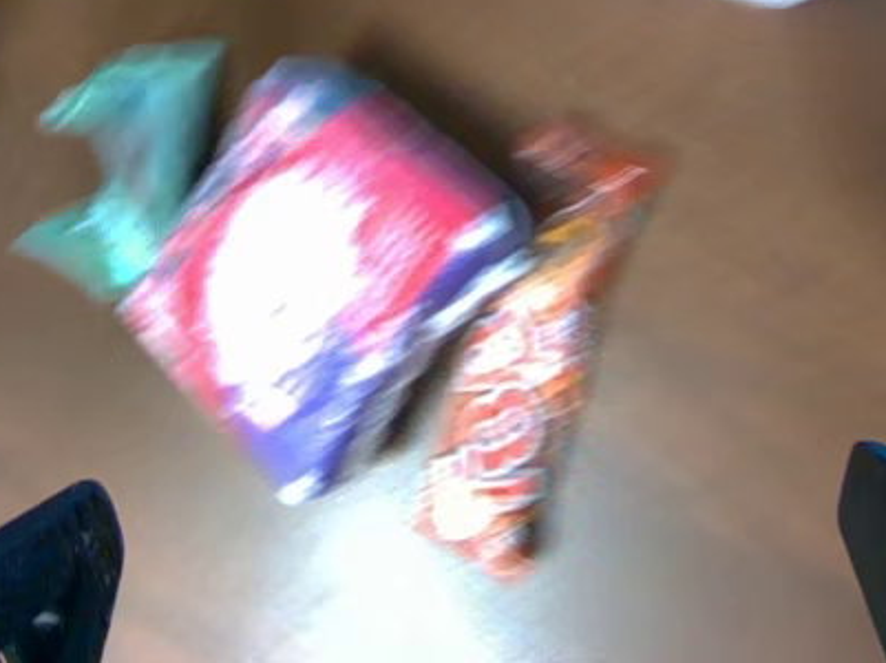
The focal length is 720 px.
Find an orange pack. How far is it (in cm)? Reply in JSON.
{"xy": [520, 372], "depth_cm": 28.1}
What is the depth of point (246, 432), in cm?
27.9
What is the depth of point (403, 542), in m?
0.32
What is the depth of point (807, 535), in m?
0.26
